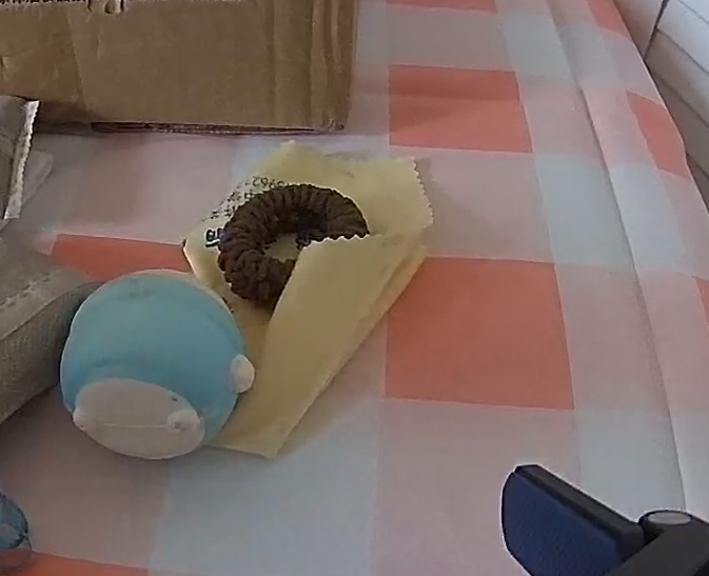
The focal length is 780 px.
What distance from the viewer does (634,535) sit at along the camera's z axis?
9.4 cm

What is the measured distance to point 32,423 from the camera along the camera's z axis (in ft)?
0.675

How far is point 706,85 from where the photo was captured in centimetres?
39.6

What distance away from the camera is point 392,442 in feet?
0.698

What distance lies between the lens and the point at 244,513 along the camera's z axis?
0.196 meters

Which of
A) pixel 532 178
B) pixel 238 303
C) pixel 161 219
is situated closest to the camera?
pixel 238 303

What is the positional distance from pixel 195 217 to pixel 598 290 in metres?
0.140

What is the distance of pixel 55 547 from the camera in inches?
7.20

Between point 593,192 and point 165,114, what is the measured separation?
0.538 ft

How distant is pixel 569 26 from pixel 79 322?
294mm

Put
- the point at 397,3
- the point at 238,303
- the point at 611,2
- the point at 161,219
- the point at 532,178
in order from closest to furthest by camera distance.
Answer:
the point at 238,303 < the point at 161,219 < the point at 532,178 < the point at 397,3 < the point at 611,2

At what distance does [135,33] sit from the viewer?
255 mm

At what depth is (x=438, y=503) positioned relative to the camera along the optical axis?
201 millimetres

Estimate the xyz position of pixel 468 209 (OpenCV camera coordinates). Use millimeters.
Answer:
(40, -28, 276)

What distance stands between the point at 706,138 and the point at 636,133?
0.122 m

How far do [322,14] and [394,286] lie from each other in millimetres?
94

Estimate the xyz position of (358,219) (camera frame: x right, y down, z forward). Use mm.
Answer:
(1, -22, 250)

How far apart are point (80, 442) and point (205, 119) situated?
0.444ft

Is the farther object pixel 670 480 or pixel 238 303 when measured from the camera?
pixel 238 303

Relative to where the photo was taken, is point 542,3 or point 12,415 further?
point 542,3

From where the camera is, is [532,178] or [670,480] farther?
[532,178]

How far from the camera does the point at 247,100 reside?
10.98 inches

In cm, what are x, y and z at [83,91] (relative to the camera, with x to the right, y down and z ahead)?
(-9.9, -7.4, 27.3)
